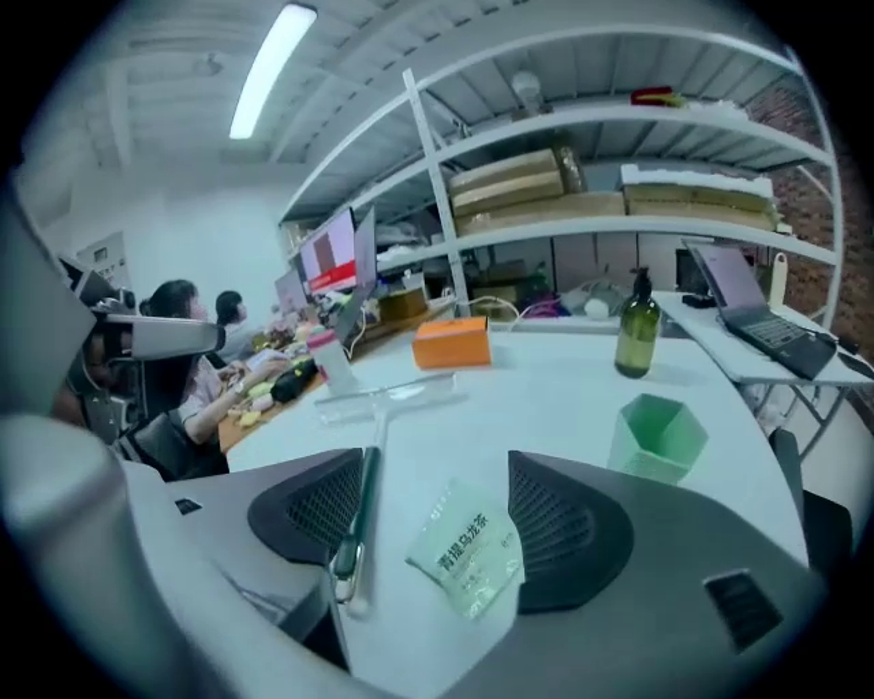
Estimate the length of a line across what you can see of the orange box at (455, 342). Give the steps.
True span ~ 15.9 cm
Edges: (412, 347), (488, 340)
Span in the image = sqrt((488 - 412)**2 + (347 - 340)**2) = 76 px
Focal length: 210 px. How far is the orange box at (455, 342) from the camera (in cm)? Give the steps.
Depth = focal length * true span / span in the image = 210 * 15.9 / 76 = 43.9 cm
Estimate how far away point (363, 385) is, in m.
0.454
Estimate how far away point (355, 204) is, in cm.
110.1
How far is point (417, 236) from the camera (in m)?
3.178
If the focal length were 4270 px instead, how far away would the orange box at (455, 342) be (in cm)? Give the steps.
Depth = focal length * true span / span in the image = 4270 * 15.9 / 76 = 893.3 cm
